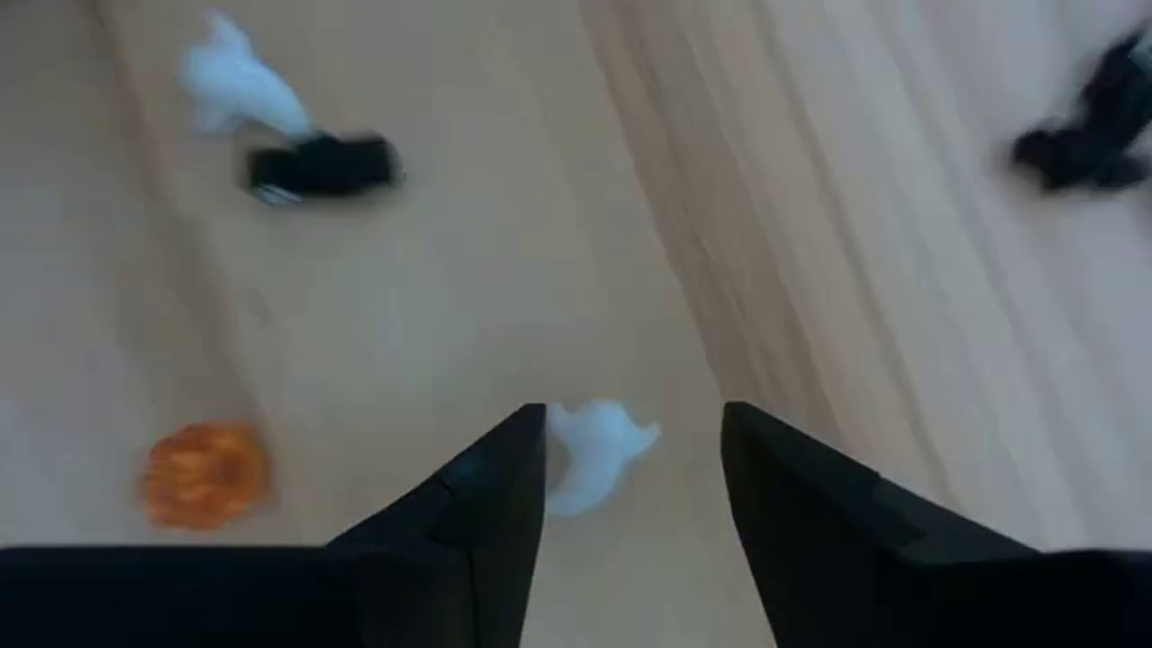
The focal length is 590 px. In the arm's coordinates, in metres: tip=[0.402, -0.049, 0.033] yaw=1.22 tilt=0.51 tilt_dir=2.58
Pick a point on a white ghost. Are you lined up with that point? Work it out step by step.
White ghost: at (600, 449)
Going straight down, the gripper lands at: (600, 421)
Gap right in the picture ≈ 0.001 m
Gap up in the picture ≈ -0.007 m
Picture right, in the arm's axes = (cos(yaw), sin(yaw)) = (cos(1.22), sin(1.22)) = (0.344, 0.939)
Picture up, in the arm's axes = (-sin(yaw), cos(yaw)) = (-0.939, 0.344)
Move = gap right · picture right + gap up · picture up = 0.001 · (0.344, 0.939) + (-0.007) · (-0.939, 0.344) = (0.007, -0.001) m
Goal = tip + move = (0.402, -0.049) + (0.007, -0.001) = (0.409, -0.050) m
Length of the move = √(0.007² + (-0.001)²) = 0.007 m
Lined up (within 0.02 m)? 0.007 < 0.02, so yes
